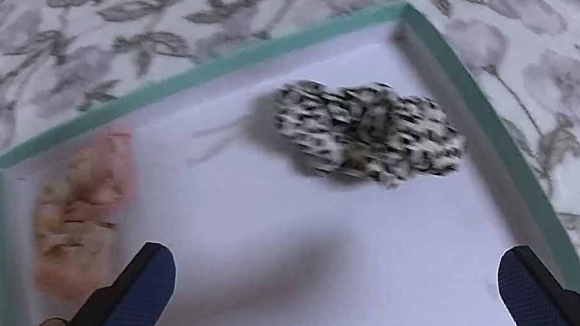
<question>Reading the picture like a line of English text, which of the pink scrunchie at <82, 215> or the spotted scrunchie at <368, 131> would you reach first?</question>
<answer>the pink scrunchie</answer>
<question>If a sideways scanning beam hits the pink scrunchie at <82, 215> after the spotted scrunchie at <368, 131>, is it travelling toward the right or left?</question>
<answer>left</answer>
